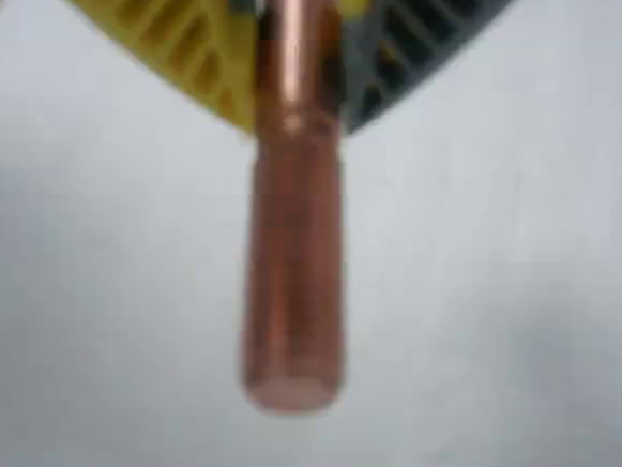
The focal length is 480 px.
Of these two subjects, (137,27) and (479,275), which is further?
(479,275)

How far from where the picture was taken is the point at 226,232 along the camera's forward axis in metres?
0.20

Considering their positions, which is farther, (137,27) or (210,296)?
(210,296)

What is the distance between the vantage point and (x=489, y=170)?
7.75 inches

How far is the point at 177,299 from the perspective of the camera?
8.37 inches

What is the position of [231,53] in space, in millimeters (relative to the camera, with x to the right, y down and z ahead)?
(-14, -31, 84)

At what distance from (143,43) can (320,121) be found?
0.03 meters

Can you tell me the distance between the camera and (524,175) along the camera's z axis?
19.9cm

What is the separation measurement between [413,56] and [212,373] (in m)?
0.19

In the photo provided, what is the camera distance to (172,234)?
0.655ft

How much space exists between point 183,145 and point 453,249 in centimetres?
12.1

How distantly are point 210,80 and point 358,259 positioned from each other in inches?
5.23

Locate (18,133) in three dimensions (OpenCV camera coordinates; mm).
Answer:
(-107, -37, 179)

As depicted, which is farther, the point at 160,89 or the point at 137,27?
the point at 160,89

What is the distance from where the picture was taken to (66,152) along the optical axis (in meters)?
0.18

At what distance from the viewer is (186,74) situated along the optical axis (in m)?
0.09

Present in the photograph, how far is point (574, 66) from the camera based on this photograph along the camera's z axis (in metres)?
0.18
